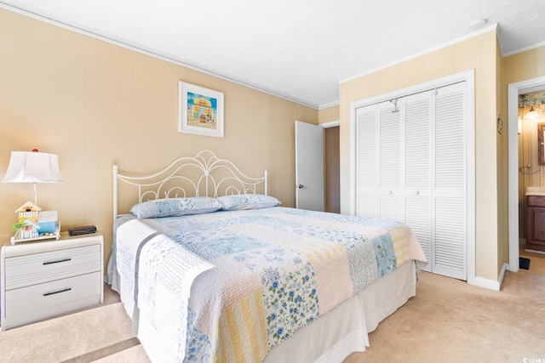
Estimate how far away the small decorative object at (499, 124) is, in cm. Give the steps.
Endpoints: (500, 115), (499, 134)
Actual size ≈ 20.4 cm
Size in pixels = √((500 - 499)² + (134 - 115)²) = 19 px
Focal length ≈ 250 px
Distance from the camera = focal length × actual size / size in pixels = 250 × 20.4 / 19 = 268.4 cm
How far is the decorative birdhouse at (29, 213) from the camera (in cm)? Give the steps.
Endpoints: (15, 210), (41, 210)
Actual size ≈ 20.9 cm
Size in pixels = 41 - 15 = 26 px
Distance from the camera = focal length × actual size / size in pixels = 250 × 20.9 / 26 = 201.0 cm
